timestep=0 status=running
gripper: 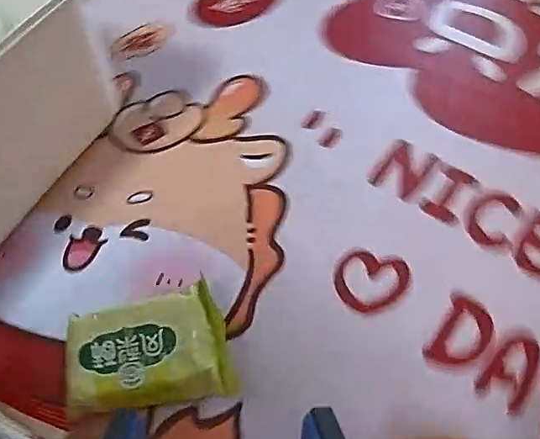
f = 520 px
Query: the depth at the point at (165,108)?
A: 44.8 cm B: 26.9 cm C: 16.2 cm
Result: B
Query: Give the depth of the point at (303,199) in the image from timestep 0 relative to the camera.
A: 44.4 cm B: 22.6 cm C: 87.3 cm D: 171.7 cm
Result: B
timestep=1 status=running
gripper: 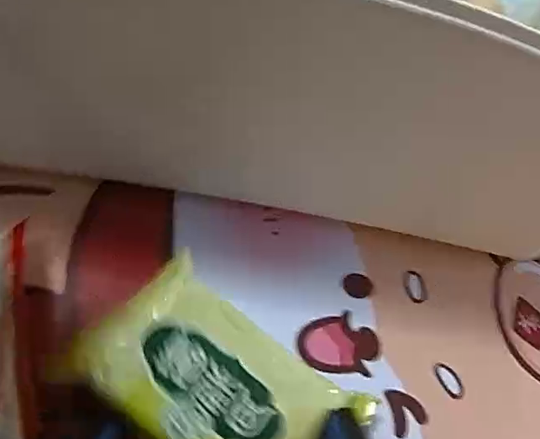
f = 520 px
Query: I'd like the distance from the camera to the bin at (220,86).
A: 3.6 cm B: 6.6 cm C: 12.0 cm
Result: C
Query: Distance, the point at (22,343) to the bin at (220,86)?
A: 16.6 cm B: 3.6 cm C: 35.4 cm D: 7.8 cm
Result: D
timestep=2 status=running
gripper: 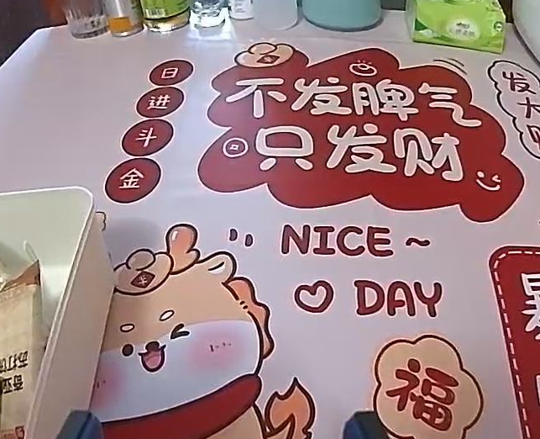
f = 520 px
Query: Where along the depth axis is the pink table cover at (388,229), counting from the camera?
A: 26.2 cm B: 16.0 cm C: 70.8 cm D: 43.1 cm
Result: D
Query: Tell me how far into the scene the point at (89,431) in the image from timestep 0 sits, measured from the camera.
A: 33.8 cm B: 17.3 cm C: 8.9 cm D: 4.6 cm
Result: B
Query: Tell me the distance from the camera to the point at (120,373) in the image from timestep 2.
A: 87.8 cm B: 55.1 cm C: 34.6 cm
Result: C
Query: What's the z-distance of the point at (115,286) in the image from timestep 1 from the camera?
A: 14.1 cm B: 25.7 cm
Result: A
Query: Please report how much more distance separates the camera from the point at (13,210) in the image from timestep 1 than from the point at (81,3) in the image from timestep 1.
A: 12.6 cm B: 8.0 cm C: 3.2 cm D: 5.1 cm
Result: D
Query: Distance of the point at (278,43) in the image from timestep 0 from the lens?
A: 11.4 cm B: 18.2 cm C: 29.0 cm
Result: C
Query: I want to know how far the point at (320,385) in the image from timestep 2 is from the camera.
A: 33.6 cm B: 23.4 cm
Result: A
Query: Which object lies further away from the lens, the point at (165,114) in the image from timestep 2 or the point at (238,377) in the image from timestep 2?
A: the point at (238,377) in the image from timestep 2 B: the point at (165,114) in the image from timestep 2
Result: B
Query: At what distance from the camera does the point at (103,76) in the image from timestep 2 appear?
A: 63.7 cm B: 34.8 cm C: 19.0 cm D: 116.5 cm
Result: A
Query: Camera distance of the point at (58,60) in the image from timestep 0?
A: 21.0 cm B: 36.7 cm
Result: A
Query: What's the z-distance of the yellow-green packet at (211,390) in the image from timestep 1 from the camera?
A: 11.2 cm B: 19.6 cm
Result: A
